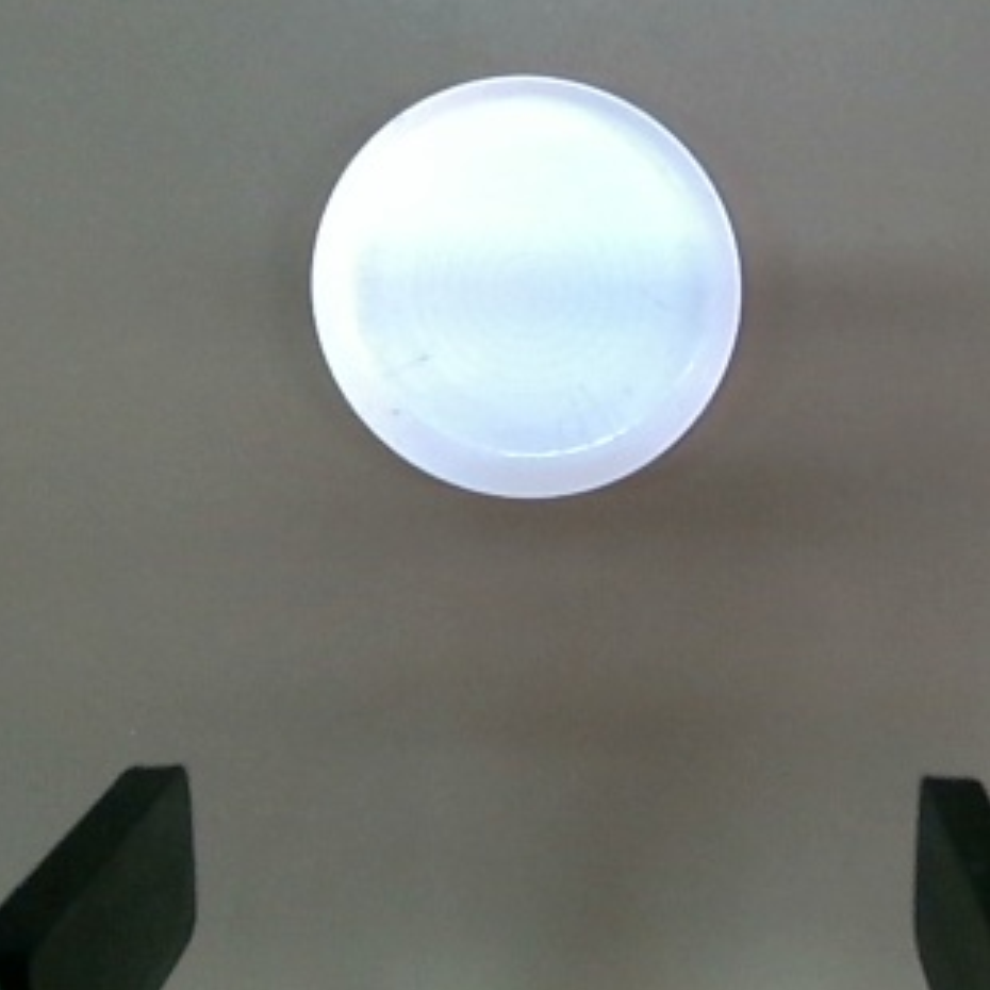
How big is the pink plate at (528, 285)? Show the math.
Physical span ≈ 18.6 cm
Edge pixels: (311, 287), (742, 287)
Span in pixels = 742 − 311 = 431 px
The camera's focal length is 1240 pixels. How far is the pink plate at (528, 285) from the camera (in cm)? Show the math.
Depth = focal length × physical span ÷ span in pixels = 1240 × 18.6 ÷ 431 = 53.5 cm
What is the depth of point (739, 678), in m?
0.596
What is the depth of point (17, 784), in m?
0.606
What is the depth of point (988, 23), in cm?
52.6
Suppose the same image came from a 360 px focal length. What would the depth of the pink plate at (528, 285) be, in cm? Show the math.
Depth = focal length × physical span ÷ span in pixels = 360 × 18.6 ÷ 431 = 15.5 cm
